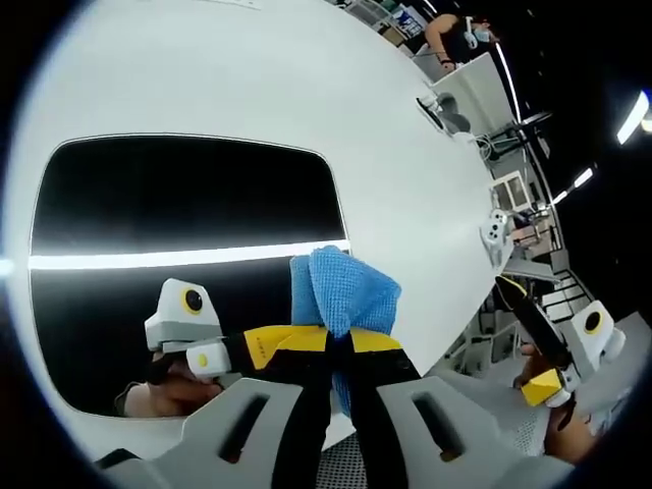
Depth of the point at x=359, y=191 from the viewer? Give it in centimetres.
19.5 cm
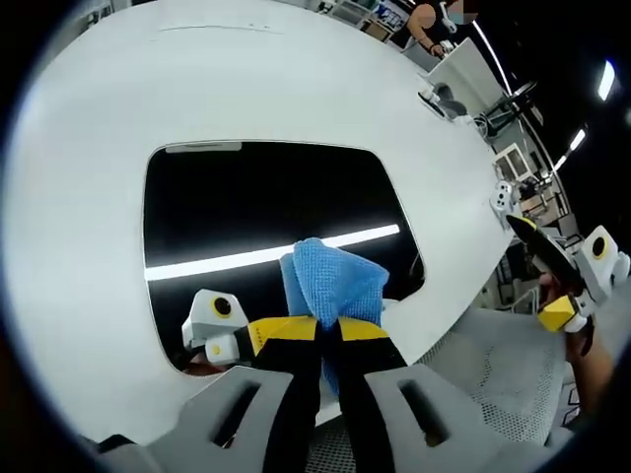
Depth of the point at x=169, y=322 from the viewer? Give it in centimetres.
9.1 cm
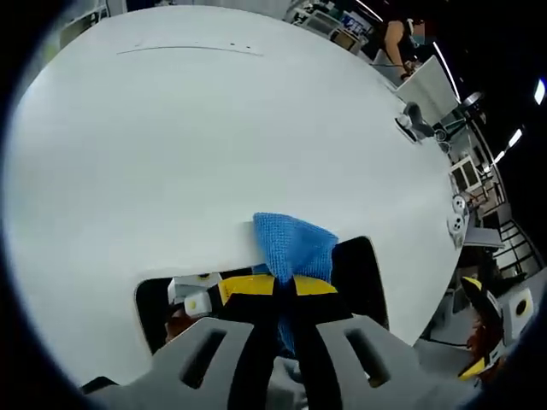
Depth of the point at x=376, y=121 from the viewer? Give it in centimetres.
36.2 cm
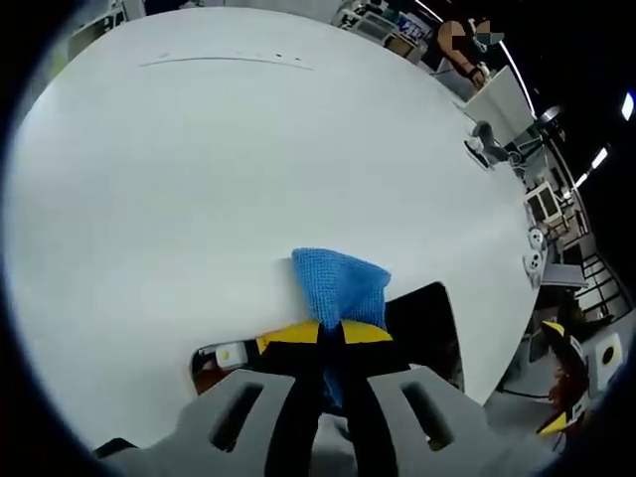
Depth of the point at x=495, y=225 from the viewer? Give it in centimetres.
34.5 cm
